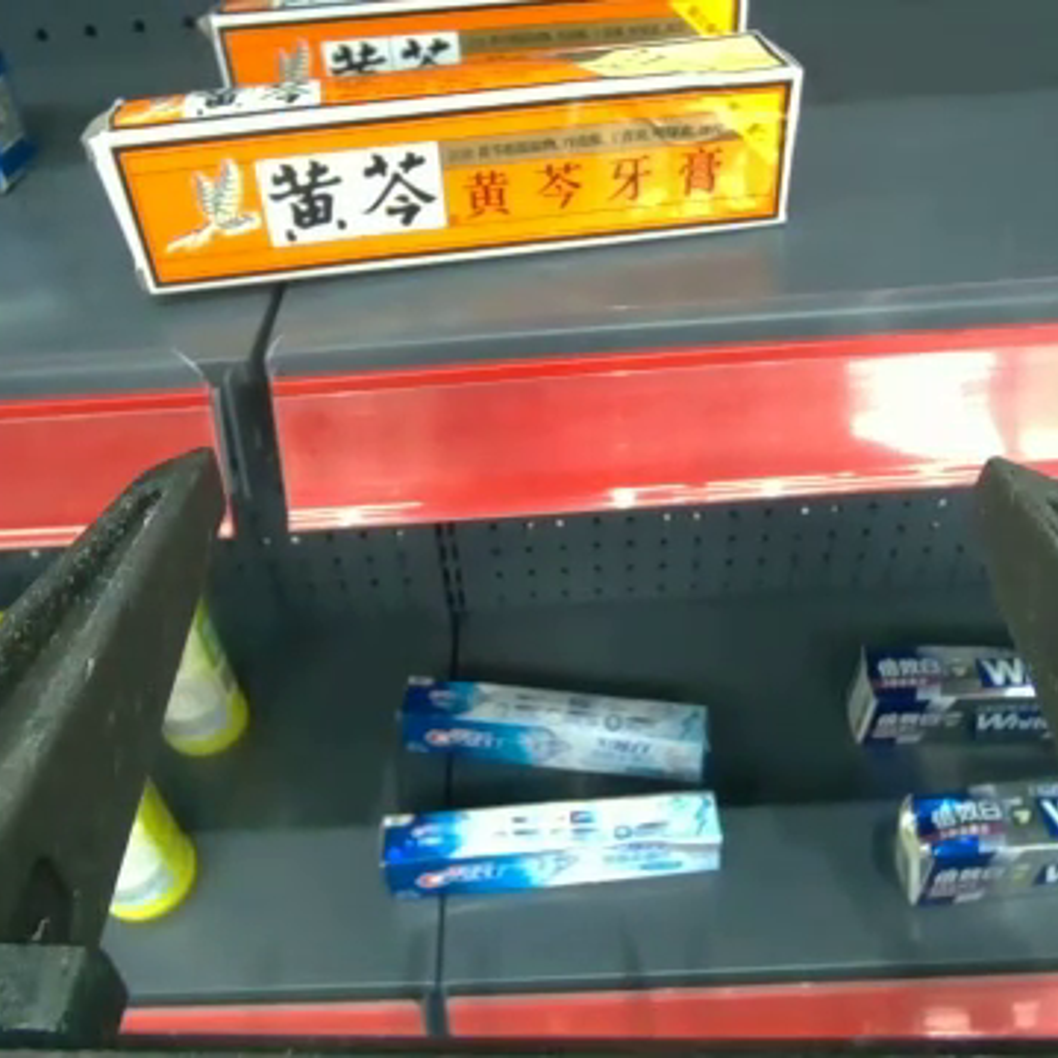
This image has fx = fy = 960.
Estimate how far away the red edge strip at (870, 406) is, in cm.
25.6
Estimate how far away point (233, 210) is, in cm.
28.2
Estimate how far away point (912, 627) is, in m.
0.68
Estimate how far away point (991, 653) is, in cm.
60.0
